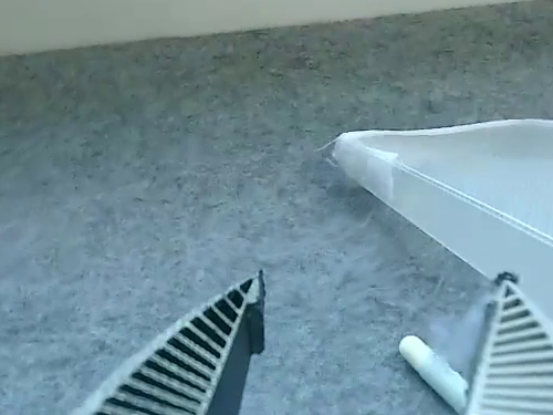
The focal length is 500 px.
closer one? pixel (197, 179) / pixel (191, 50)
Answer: Pixel (197, 179)
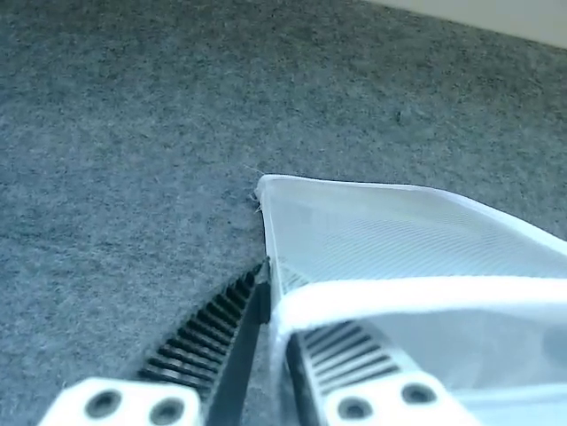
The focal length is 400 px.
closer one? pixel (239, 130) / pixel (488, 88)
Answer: Pixel (239, 130)
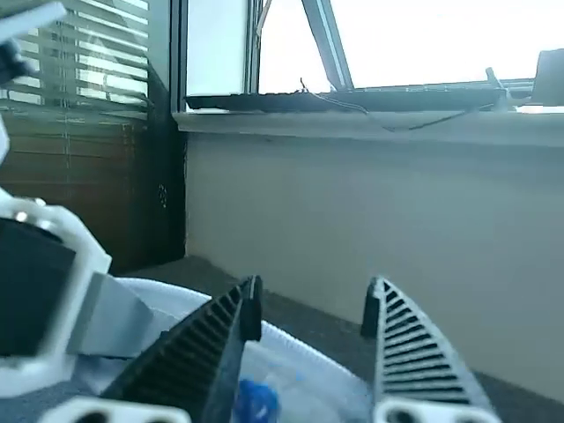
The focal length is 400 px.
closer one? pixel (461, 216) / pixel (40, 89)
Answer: Pixel (461, 216)
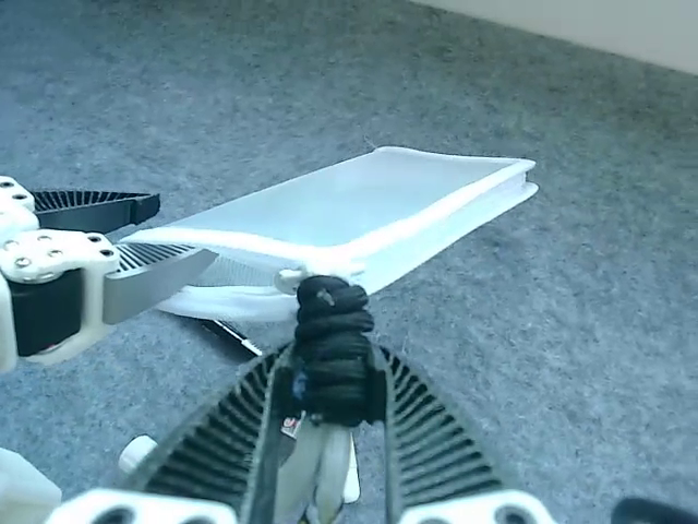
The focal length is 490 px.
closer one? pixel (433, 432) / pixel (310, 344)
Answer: Pixel (433, 432)
